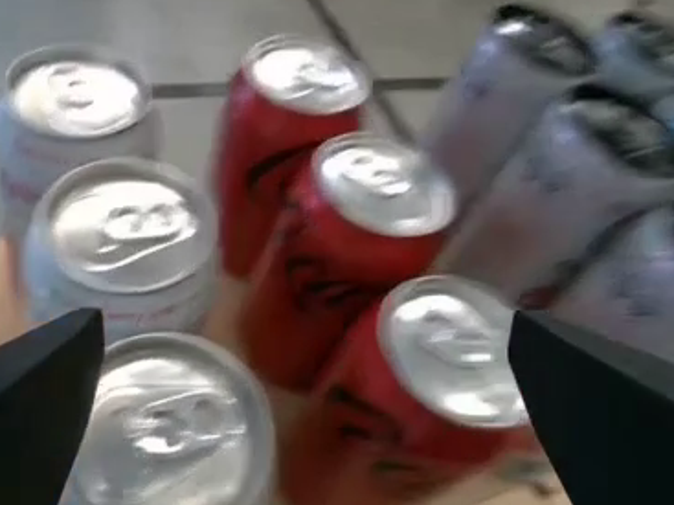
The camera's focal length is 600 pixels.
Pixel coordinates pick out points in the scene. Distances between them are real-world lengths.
<question>What's the distance between the spot at pixel (434, 83) and the spot at pixel (535, 180)?</question>
<answer>231.5 centimeters</answer>
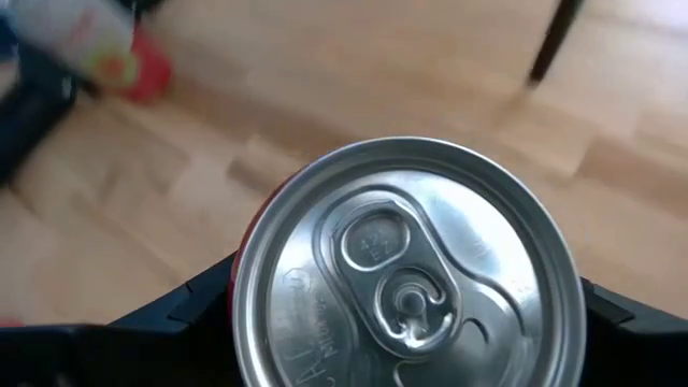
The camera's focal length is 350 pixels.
<question>What's the distance between the spot at pixel (182, 276) and the spot at pixel (571, 208)?</question>
<answer>30.2 centimeters</answer>
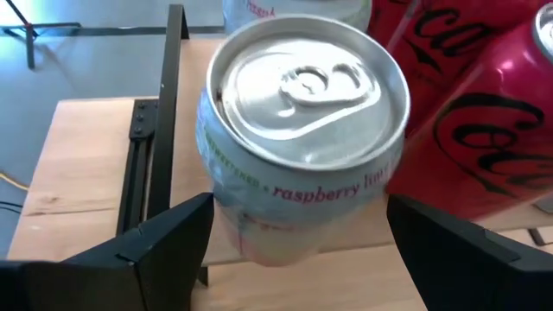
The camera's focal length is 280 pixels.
<question>What's the distance between the spot at pixel (112, 132) and the spot at pixel (87, 177)?</question>
<answer>6.6 centimeters</answer>
